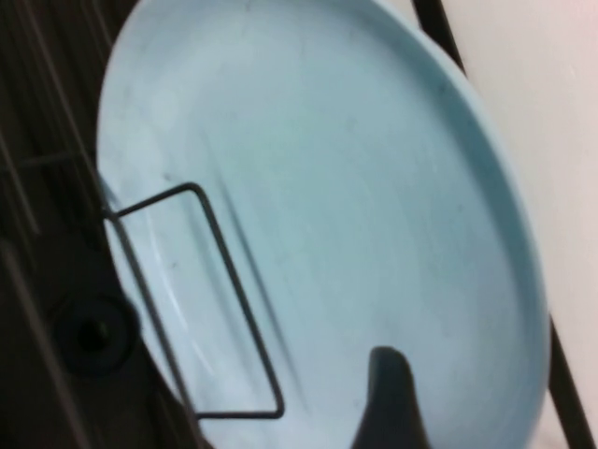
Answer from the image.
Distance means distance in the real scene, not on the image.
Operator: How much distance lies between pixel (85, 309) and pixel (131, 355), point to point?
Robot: Around 0.033 metres.
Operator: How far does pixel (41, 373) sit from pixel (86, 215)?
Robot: roughly 0.077 metres
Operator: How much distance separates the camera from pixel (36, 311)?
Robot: Pixel (36, 311) sits about 0.259 metres away.
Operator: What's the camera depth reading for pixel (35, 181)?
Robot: Roughly 0.270 metres.
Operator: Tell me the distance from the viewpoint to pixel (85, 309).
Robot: 0.272 metres or so.
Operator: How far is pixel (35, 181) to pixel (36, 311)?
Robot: The distance is about 0.061 metres.
